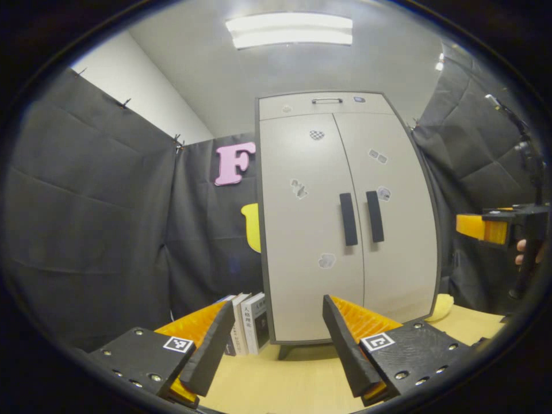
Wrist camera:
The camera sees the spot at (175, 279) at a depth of 0.985 m.
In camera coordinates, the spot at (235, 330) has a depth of 0.501 m.
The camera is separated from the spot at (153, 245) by 0.902 m.
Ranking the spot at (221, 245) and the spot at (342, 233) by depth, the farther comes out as the spot at (221, 245).
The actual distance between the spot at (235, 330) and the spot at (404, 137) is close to 0.962 m.
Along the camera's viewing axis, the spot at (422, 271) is 0.367 m out.
